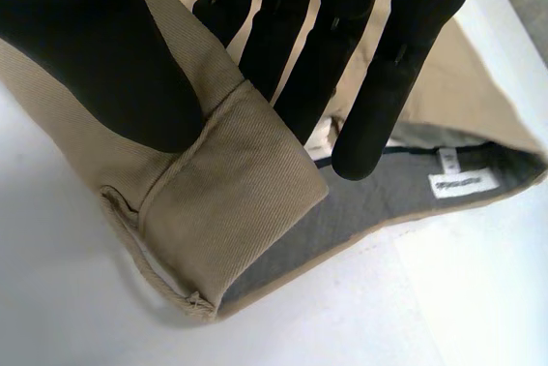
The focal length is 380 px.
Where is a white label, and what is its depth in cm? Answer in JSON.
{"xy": [467, 183], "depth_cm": 27.8}
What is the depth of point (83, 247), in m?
0.14
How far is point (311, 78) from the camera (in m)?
0.13
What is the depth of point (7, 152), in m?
0.13
